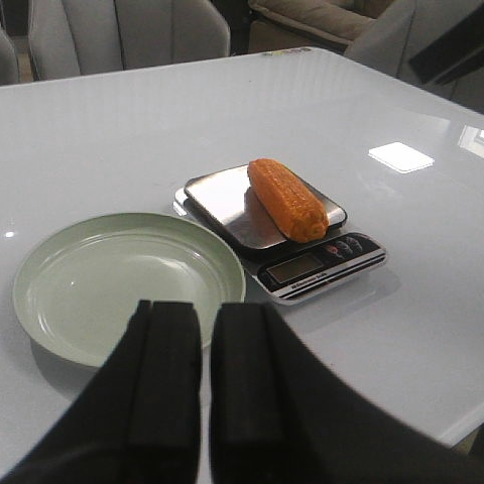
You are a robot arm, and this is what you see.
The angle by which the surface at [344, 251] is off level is 2 degrees.
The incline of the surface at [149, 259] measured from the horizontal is 4 degrees.
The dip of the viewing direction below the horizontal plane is 37 degrees.
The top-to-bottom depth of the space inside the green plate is 2.2 cm.
